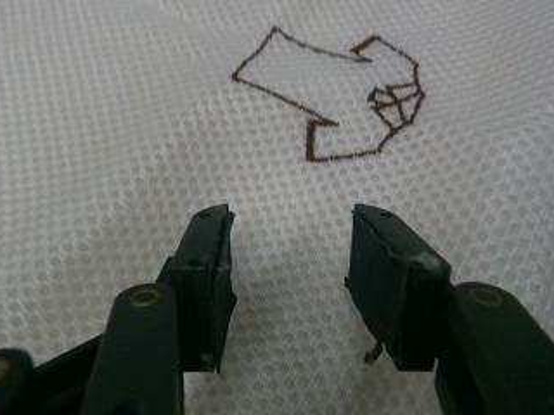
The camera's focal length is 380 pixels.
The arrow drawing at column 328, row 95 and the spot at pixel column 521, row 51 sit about 3.1 in from each other.
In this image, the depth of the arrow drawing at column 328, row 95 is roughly 5.4 in.
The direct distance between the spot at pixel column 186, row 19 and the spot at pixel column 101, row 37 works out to 1.4 in.
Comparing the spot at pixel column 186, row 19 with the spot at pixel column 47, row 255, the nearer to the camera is the spot at pixel column 47, row 255.
